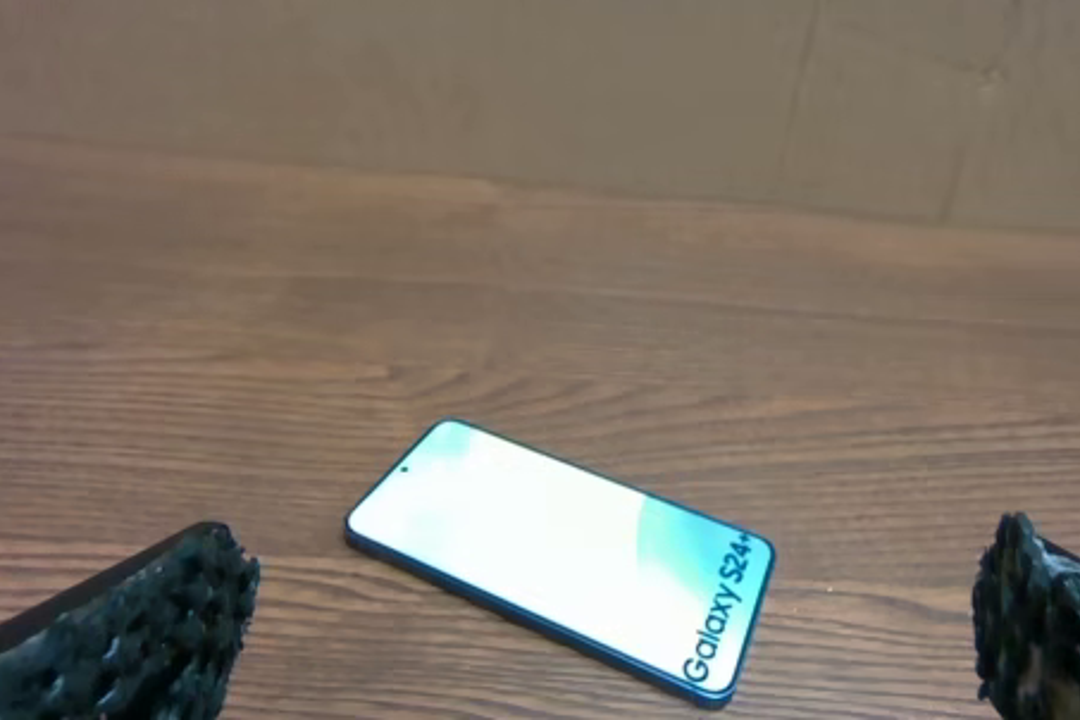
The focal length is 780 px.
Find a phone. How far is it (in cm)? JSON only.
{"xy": [635, 578], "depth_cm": 28.9}
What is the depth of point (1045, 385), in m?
0.45
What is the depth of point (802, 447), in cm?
37.9
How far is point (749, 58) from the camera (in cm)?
58.0
